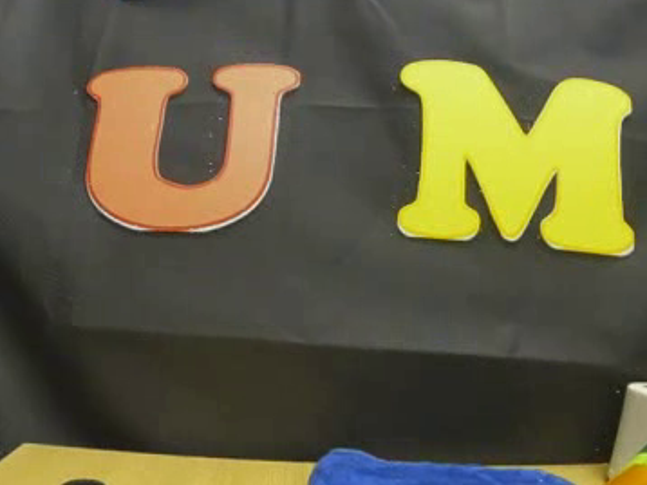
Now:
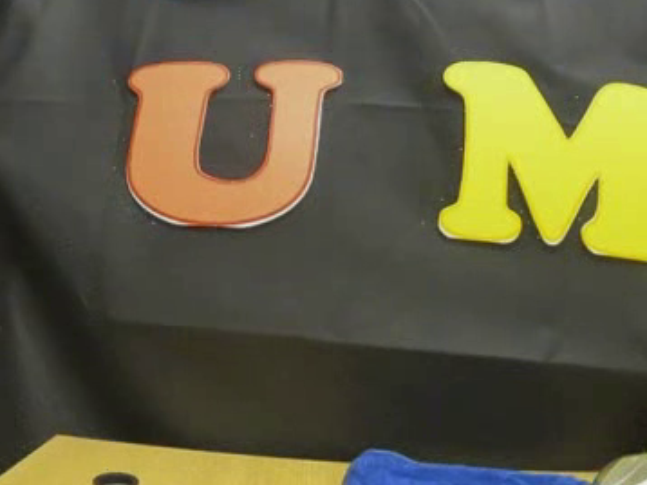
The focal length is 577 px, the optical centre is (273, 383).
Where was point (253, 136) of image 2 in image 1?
[212, 140]
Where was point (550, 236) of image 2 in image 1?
[509, 232]
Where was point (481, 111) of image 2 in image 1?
[439, 109]
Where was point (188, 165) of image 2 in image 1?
[147, 170]
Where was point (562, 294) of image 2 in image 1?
[523, 289]
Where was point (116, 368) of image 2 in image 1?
[81, 374]
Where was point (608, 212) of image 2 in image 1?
[567, 206]
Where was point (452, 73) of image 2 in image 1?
[409, 72]
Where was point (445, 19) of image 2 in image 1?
[402, 18]
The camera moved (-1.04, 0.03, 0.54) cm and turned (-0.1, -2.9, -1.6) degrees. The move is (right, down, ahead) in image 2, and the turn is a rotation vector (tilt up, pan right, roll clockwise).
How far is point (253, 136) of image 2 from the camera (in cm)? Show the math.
Same point in image 1: (212, 140)
Lens distortion: too large to triangulate
Depth by eye: about 74.7 cm
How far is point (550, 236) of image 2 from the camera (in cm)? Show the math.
Same point in image 1: (509, 232)
Lens distortion: too large to triangulate
Depth by eye: about 68.8 cm
